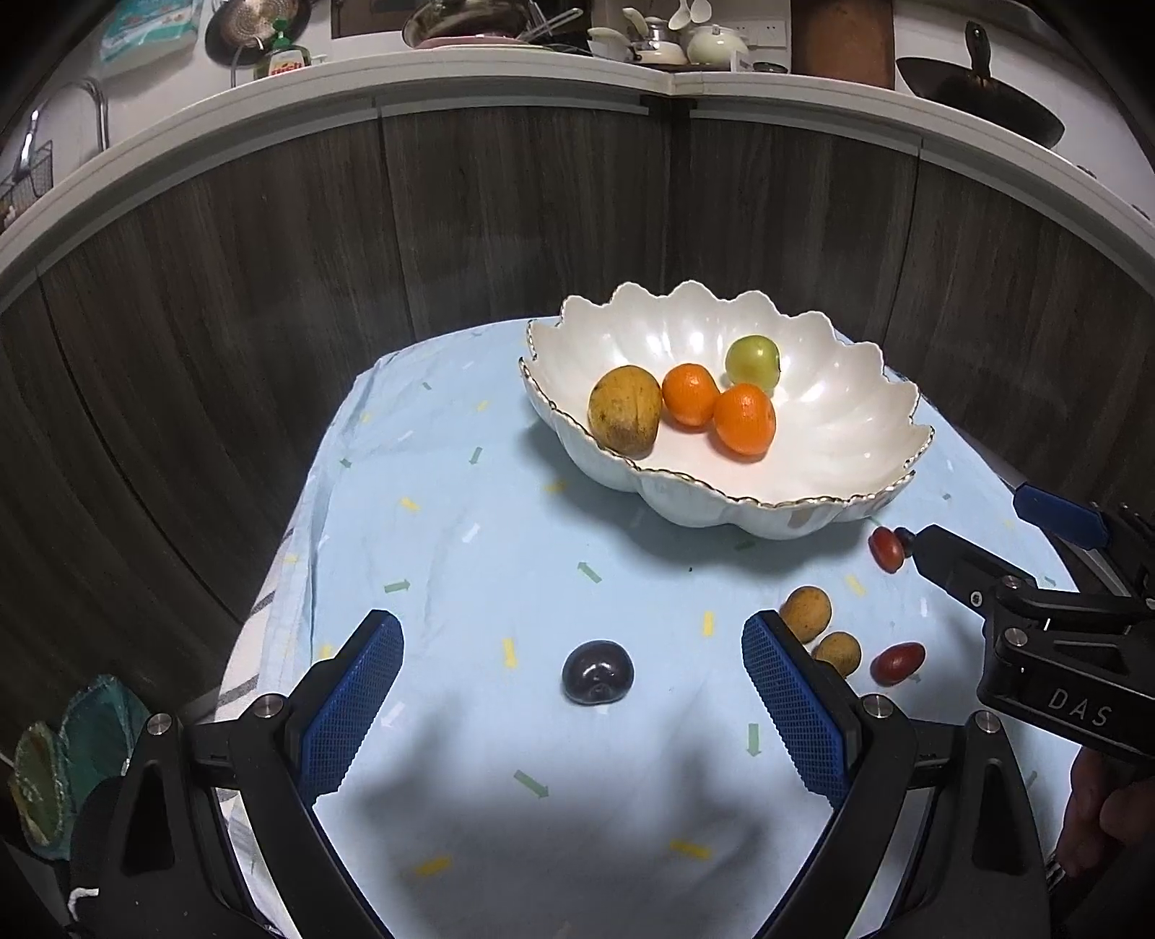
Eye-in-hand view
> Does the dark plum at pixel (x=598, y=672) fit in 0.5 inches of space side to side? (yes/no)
No
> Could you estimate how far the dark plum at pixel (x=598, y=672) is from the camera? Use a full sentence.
From where the picture was taken, the dark plum at pixel (x=598, y=672) is about 6.6 inches away.
